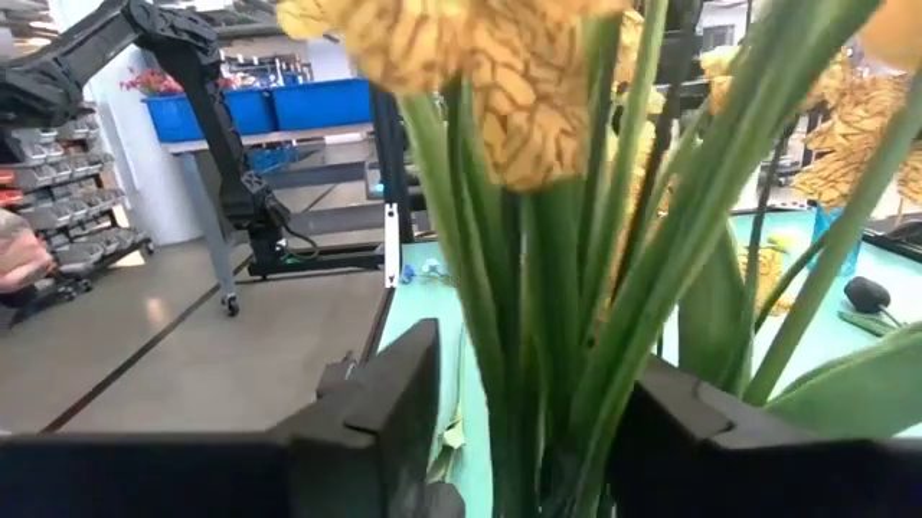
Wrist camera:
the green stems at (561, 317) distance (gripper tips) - 40 mm
